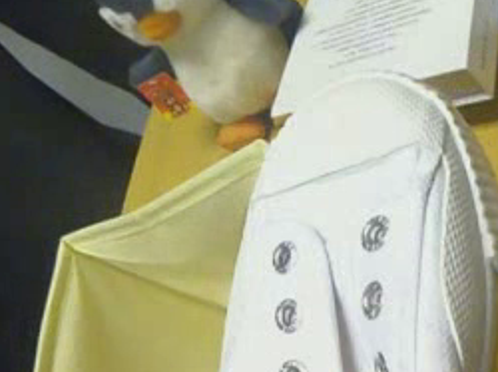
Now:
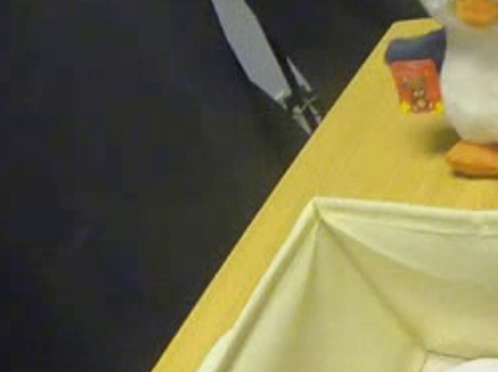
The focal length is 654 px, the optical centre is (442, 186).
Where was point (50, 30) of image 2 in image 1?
out of view
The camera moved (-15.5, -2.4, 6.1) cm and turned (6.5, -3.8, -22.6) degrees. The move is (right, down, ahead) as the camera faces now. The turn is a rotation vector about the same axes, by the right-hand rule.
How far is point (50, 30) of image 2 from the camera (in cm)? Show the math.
In image 1: out of view, so can't triangulate
Depth by eye ≈ 71.3 cm
